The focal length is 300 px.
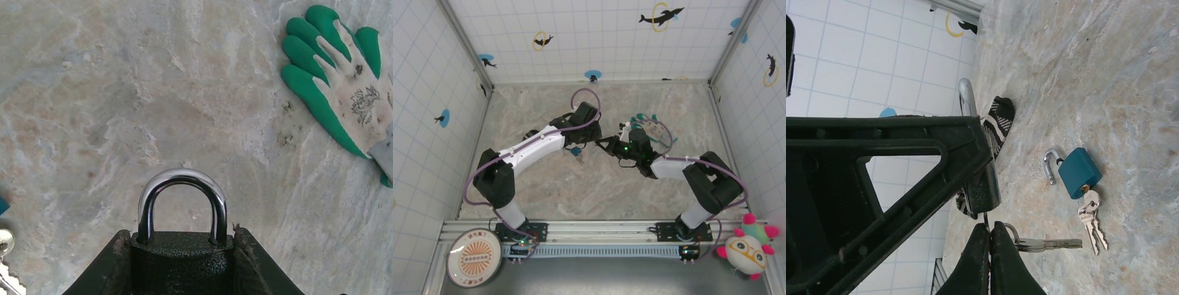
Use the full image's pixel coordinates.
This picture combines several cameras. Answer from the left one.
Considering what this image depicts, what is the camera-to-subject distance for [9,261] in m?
0.19

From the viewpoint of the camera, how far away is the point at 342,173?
332 mm

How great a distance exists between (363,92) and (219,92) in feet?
0.54

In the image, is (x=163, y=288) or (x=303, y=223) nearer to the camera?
(x=163, y=288)

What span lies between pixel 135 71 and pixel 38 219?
0.13m

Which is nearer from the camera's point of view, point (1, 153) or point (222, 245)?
point (222, 245)

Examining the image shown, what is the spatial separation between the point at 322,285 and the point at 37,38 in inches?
13.50

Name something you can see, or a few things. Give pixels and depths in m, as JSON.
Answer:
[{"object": "black padlock", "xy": [179, 288], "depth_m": 0.087}]

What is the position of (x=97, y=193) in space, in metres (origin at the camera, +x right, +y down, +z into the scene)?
(-0.074, 0.035, 0.220)

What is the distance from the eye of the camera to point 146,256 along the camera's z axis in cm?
8.8

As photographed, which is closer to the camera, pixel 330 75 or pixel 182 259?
pixel 182 259

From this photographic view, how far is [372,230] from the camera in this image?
13.67 inches

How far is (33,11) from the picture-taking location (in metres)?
0.21

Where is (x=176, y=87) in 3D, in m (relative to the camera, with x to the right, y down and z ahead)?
(-0.017, -0.051, 0.252)

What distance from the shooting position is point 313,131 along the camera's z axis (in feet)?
1.04

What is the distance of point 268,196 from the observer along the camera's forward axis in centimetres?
28.8

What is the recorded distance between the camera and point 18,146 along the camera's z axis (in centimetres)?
19.9

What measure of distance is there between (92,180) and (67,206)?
2.5cm
